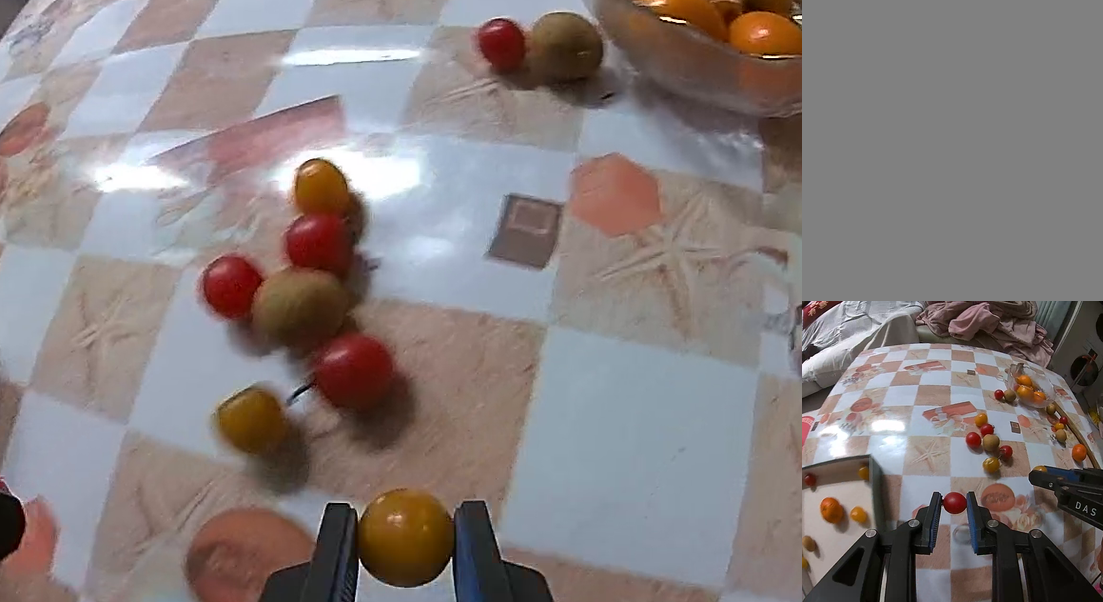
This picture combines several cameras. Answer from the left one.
**How much distance lies between the brown fruit @ (302, 305) and the yellow tomato @ (405, 537), point to point? Give it in cm.**
about 7.8 cm

**Looking at the brown fruit @ (302, 305), how wide is it? Give it in cm.**
about 2.8 cm

**In terms of depth, which comes first from the camera: the brown fruit @ (302, 305) or the yellow tomato @ (405, 537)?**
the yellow tomato

